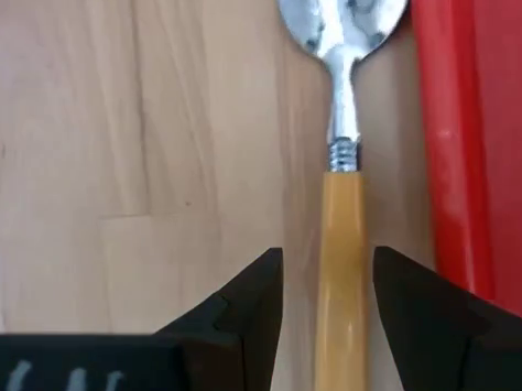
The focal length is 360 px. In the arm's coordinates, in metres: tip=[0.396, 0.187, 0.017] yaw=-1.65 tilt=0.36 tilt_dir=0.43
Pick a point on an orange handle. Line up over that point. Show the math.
Orange handle: at (340, 337)
Spot straight below the gripper: (326, 260)
Error right in the picture ≈ 0.005 m
Error up in the picture ≈ -0.024 m
Picture right, in the arm's axes = (cos(yaw), sin(yaw)) = (cos(-1.65), sin(-1.65)) = (-0.079, -0.997)
Picture up, in the arm's axes = (-sin(yaw), cos(yaw)) = (0.997, -0.079)
Move = error right * picture right + error up * picture up = 0.005 * (-0.079, -0.997) + (-0.024) * (0.997, -0.079) = (-0.024, -0.003) m
New position = tip + move = (0.396, 0.187) + (-0.024, -0.003) = (0.372, 0.184) m
Length of the move = sqrt((-0.024)^2 + (-0.003)^2) = 0.024 m
Lined up before moving (within 0.02 m)? 0.024 >= 0.02, so no
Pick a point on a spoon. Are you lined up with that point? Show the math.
Spoon: at (340, 29)
Spot straight below the gripper: (326, 260)
Error right in the picture ≈ 0.003 m
Error up in the picture ≈ 0.070 m
Picture right, in the arm's axes = (cos(yaw), sin(yaw)) = (cos(-1.65), sin(-1.65)) = (-0.079, -0.997)
Picture up, in the arm's axes = (-sin(yaw), cos(yaw)) = (0.997, -0.079)
Move = error right * picture right + error up * picture up = 0.003 * (-0.079, -0.997) + 0.070 * (0.997, -0.079) = (0.070, -0.009) m
New position = tip + move = (0.396, 0.187) + (0.070, -0.009) = (0.466, 0.178) m
Length of the move = sqrt(0.070^2 + (-0.009)^2) = 0.071 m
Lined up (within 0.02 m)? 0.071 >= 0.02, so no
